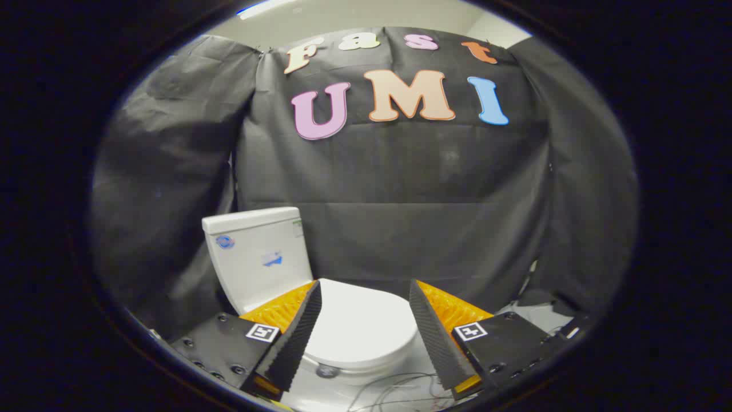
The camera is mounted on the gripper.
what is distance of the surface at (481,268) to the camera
about 64.6 centimetres

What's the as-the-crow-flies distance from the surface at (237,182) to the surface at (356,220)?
about 62.3 centimetres

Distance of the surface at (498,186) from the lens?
about 59.0 centimetres

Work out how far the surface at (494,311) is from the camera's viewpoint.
about 65.7 centimetres

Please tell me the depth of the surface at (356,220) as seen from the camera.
about 69.7 centimetres

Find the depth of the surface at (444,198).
about 63.3 centimetres

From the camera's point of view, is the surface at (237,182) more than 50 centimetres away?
yes

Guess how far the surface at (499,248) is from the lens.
about 62.2 centimetres

